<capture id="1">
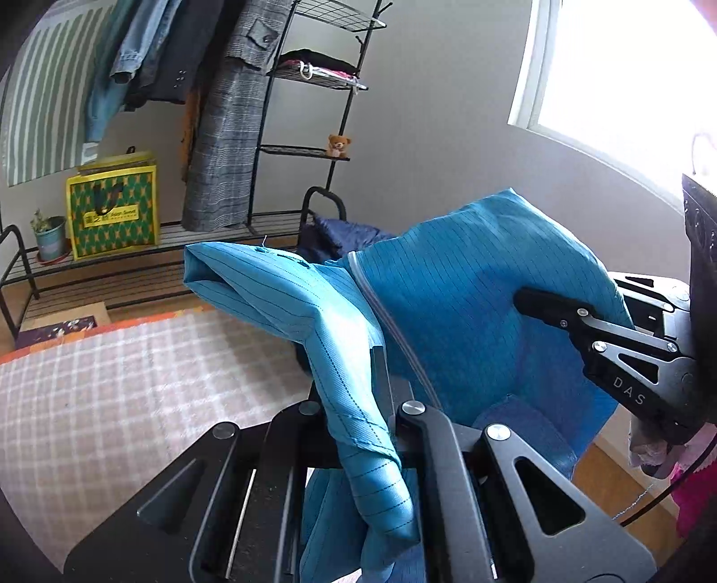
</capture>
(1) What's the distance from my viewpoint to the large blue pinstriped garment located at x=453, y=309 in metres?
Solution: It's about 0.176 m away.
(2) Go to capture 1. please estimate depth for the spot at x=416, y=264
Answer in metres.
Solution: It's about 0.192 m away.
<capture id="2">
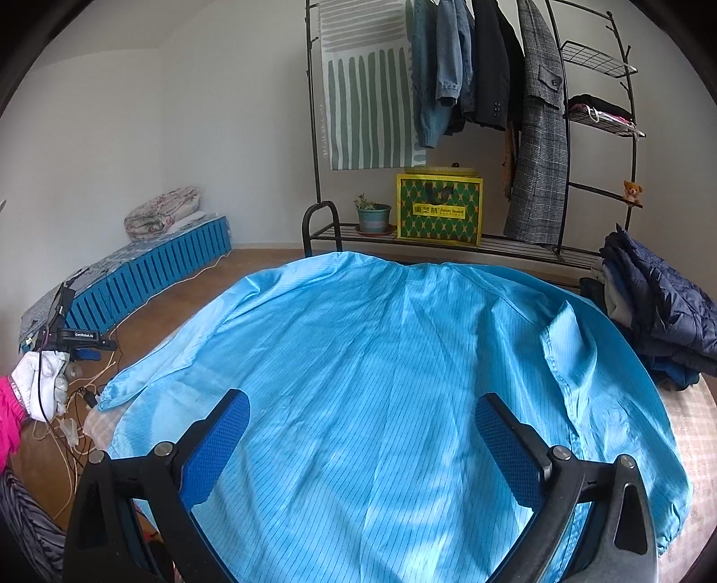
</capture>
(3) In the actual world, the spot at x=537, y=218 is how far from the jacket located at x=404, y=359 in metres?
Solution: Looks like 0.761 m.
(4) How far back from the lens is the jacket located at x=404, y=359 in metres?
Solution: I'd say 0.355 m.
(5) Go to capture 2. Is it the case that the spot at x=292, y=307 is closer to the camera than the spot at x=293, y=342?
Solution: No.
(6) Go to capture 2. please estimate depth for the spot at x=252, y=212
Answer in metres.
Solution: About 1.807 m from the camera.
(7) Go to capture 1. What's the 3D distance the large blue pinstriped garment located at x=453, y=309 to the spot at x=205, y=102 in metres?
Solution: About 0.780 m apart.
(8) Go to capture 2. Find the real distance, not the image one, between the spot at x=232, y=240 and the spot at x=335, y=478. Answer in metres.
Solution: roughly 2.174 m
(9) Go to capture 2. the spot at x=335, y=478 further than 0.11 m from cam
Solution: Yes.
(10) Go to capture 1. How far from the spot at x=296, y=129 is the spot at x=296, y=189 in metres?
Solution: approx 0.311 m
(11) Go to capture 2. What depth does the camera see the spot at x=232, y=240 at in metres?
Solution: Approximately 2.001 m.
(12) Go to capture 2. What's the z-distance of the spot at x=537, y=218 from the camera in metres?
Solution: Its depth is about 0.753 m.
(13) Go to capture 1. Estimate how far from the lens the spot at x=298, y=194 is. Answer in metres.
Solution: The camera is 1.321 m from the spot at x=298, y=194.
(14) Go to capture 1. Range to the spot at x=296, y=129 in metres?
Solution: Approximately 1.192 m.
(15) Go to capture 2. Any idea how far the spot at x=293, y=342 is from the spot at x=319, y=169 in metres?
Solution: Around 1.041 m, point to point.
